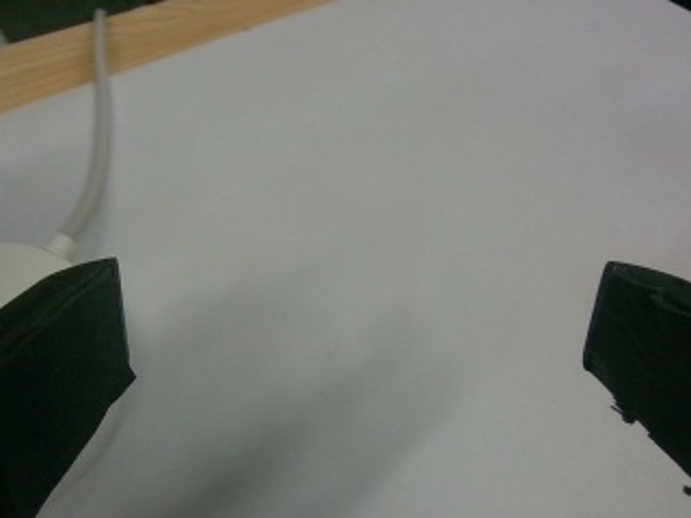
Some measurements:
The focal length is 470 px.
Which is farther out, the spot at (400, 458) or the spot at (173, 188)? the spot at (173, 188)
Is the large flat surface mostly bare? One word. Yes
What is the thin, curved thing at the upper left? It is a pale cable attached to a rounded white object.
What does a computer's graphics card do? It processes and renders images for the display.
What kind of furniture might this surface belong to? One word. Table
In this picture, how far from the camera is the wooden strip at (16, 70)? 31.5 cm
